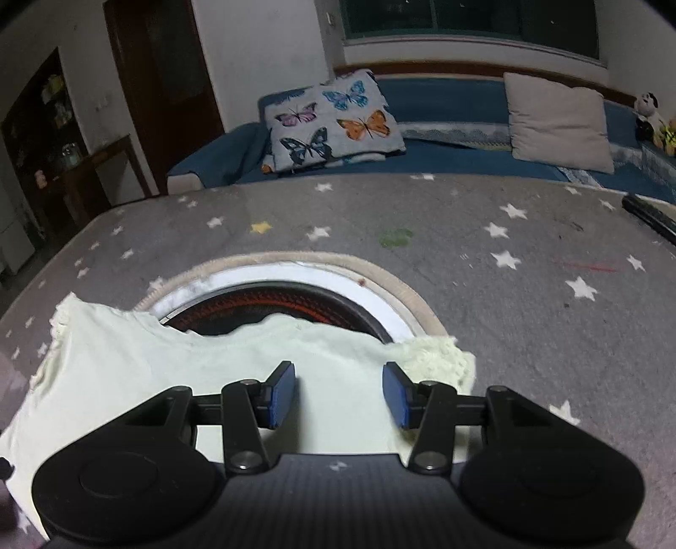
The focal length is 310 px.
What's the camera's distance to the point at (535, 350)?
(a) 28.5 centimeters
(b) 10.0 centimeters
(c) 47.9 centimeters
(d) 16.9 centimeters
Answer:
(d) 16.9 centimeters
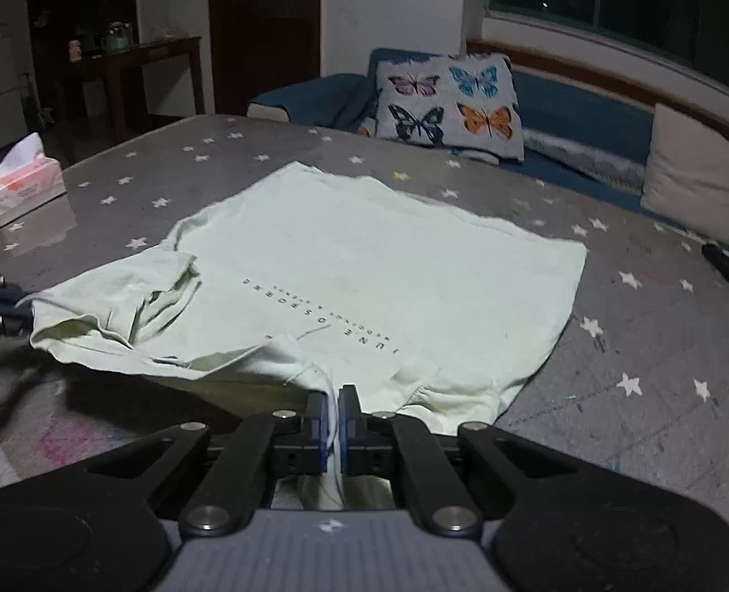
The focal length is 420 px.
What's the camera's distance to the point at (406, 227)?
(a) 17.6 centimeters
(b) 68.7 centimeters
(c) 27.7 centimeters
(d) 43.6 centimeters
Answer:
(d) 43.6 centimeters
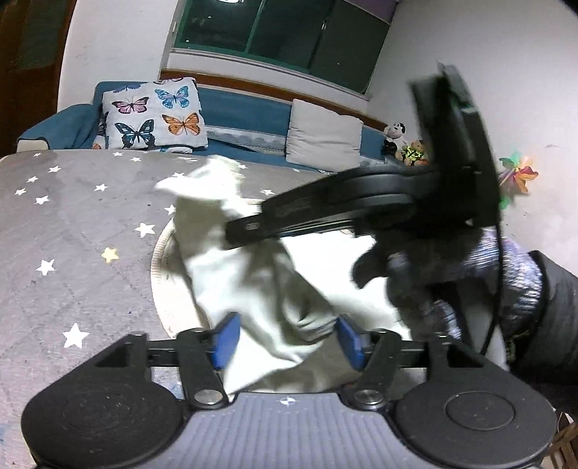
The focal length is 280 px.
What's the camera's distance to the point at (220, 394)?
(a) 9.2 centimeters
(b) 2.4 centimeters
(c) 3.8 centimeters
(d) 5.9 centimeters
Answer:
(d) 5.9 centimeters
